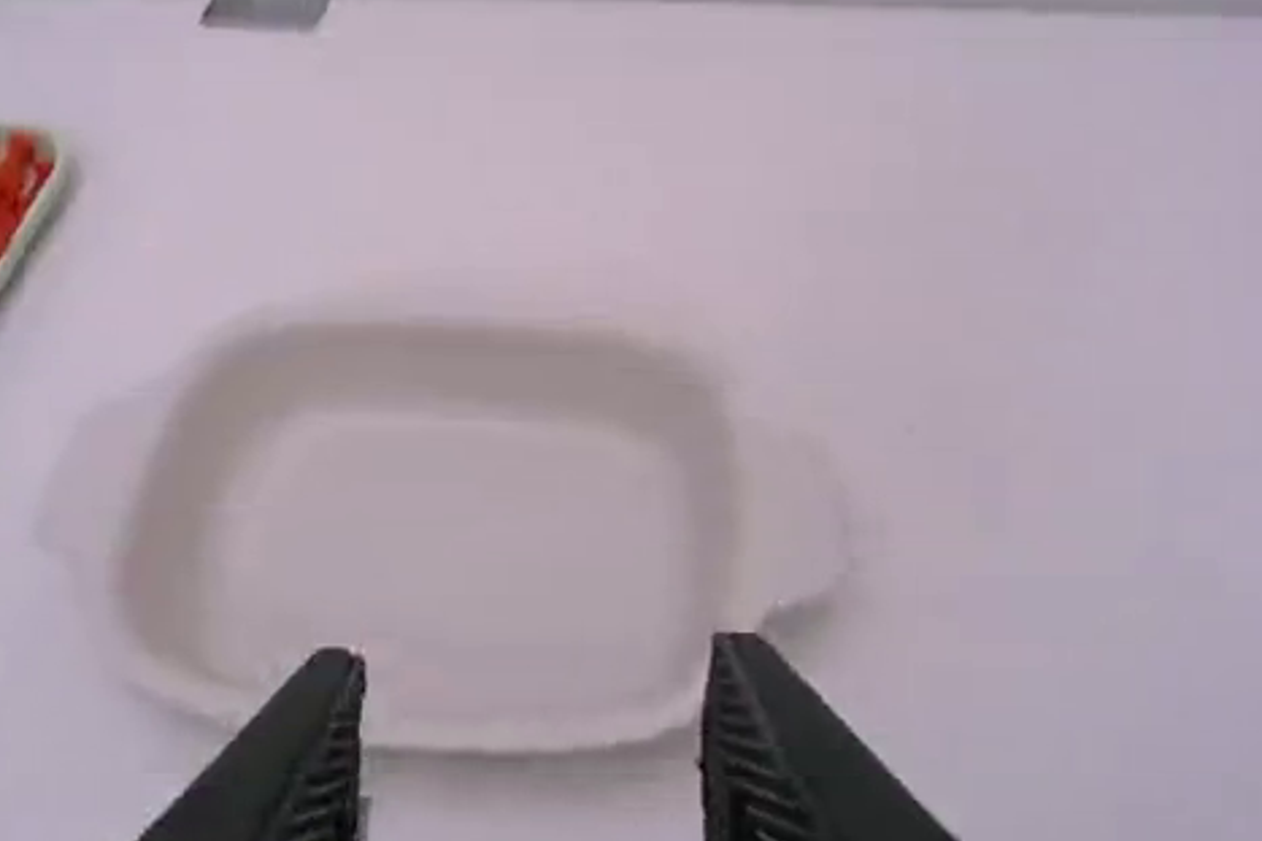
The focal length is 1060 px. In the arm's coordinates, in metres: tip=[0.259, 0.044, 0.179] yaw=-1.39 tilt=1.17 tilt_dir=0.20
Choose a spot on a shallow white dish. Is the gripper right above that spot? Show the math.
Shallow white dish: pixel (787, 525)
Spot straight below the gripper: below the image
Offset right in the image ≈ 0.065 m
Offset up in the image ≈ 0.127 m
Image right, in the arm's axes = (cos(yaw), sin(yaw)) = (cos(-1.39), sin(-1.39)) = (0.180, -0.984)
Image up, in the arm's axes = (-sin(yaw), cos(yaw)) = (0.984, 0.180)
Move = offset right × image right + offset up × image up = 0.065 × (0.180, -0.984) + 0.127 × (0.984, 0.180) = (0.137, -0.041) m
New position = tip + move = (0.259, 0.044) + (0.137, -0.041) = (0.396, 0.003) m
Length of the move = √(0.137² + (-0.041)²) = 0.143 m
Lined up (within 0.02 m)? 0.143 ≥ 0.02, so no
